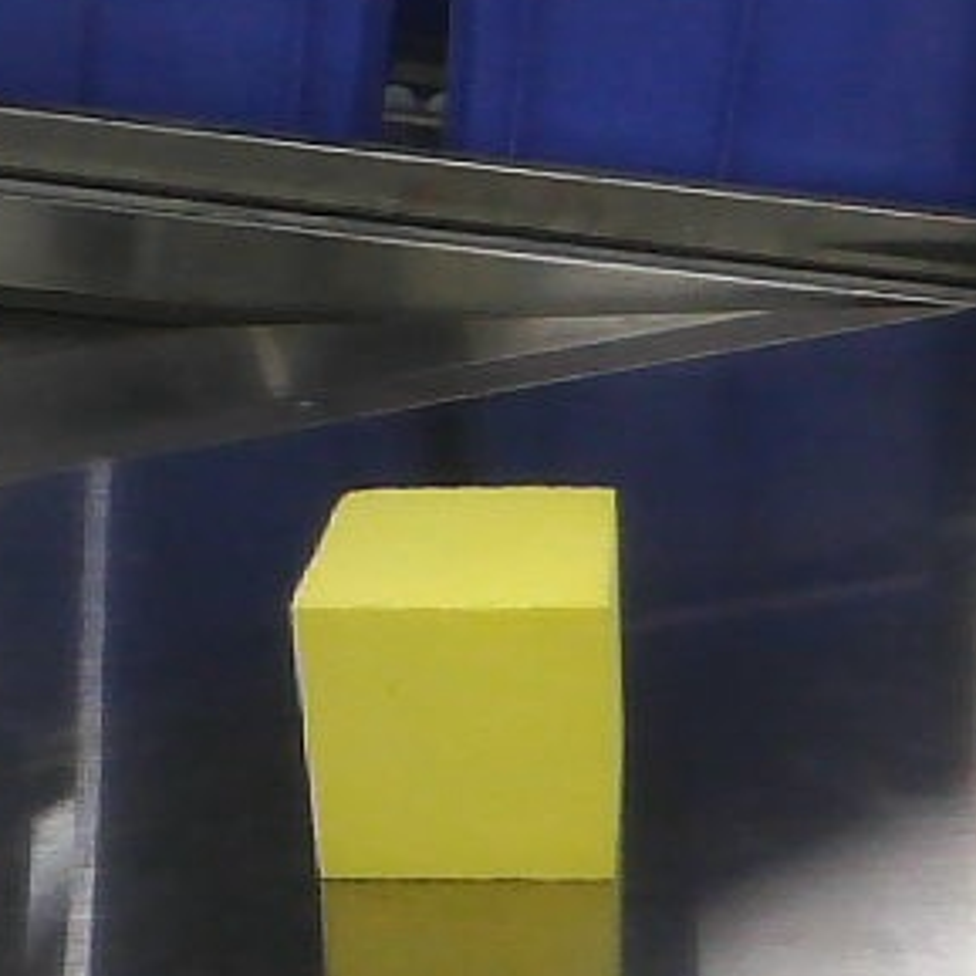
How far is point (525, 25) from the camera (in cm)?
76.3
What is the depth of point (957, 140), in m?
0.785
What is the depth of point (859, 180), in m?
0.795
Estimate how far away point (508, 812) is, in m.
0.322
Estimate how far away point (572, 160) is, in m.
0.785
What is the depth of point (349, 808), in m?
0.323
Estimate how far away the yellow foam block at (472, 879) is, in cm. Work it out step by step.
Physical size: about 5.9 cm
Opposite edges: (322, 879), (623, 879)
Apparent size = 623 - 322 = 301 px
Focal length: about 1660 px
Distance from the camera = focal length * physical size / apparent size = 1660 * 5.9 / 301 = 32.5 cm
